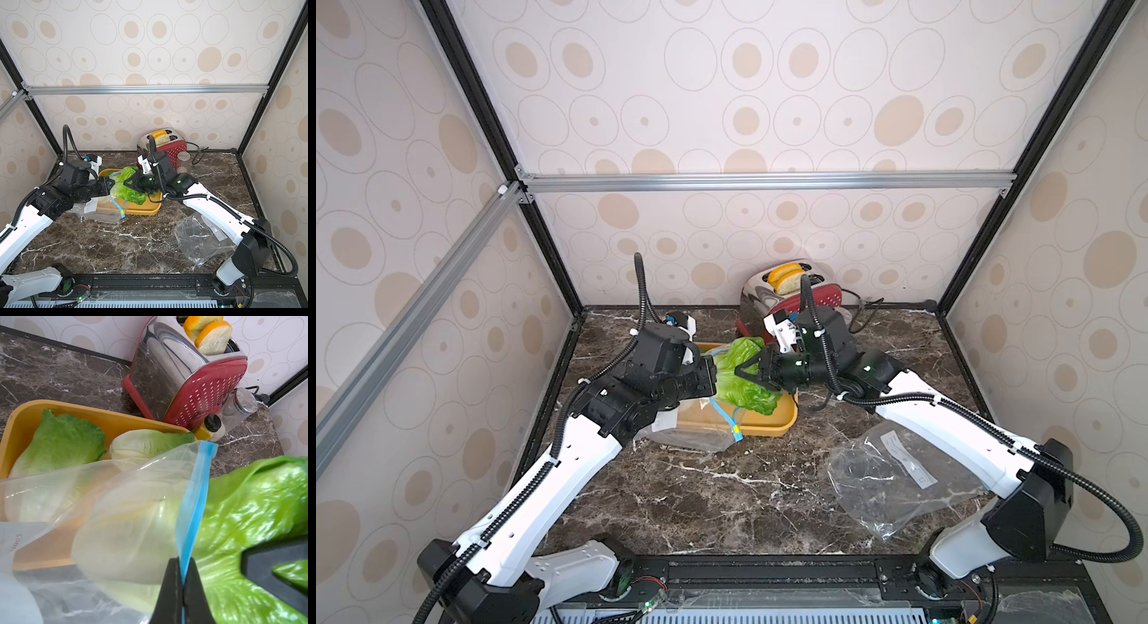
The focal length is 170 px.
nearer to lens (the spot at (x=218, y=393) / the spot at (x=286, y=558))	the spot at (x=286, y=558)
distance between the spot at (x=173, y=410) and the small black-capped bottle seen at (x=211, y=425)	10.0 centimetres
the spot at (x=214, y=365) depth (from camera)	32.1 centimetres
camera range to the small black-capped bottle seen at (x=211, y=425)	39.8 centimetres
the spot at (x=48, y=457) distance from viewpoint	27.9 centimetres
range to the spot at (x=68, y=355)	45.5 centimetres
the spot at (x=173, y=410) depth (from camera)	37.0 centimetres
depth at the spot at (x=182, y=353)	31.7 centimetres
